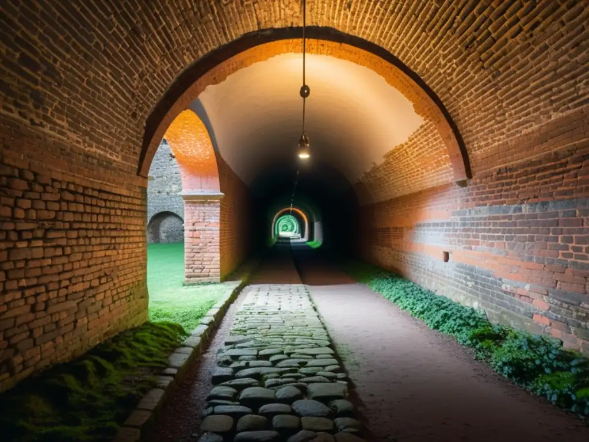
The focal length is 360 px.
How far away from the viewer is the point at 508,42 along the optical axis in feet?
14.7

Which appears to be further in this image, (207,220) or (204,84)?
(207,220)

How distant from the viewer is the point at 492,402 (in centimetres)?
384

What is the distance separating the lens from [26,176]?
3.27m

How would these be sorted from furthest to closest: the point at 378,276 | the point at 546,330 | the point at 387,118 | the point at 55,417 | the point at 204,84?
the point at 378,276, the point at 387,118, the point at 204,84, the point at 546,330, the point at 55,417

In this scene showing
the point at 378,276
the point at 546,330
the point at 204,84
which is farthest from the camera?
the point at 378,276

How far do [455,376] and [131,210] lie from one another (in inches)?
201

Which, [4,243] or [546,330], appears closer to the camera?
[4,243]

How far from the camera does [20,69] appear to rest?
9.86ft

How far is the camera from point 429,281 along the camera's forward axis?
904 centimetres

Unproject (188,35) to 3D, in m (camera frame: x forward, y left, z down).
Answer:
(4.93, 1.46, -2.56)

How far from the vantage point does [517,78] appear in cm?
478

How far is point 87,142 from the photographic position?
13.9 ft

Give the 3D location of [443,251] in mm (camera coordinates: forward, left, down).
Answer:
(8234, -3444, 710)

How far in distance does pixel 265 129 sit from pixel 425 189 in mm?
5300

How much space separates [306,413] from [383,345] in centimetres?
257

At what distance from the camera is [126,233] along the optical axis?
531cm

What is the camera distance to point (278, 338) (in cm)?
560

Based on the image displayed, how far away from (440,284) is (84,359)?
287 inches

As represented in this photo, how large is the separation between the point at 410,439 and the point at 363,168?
10.5 m

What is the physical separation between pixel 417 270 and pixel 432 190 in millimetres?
2390

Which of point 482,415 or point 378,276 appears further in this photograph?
point 378,276

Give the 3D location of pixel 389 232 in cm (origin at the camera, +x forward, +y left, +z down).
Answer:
(1245, -332, 39)
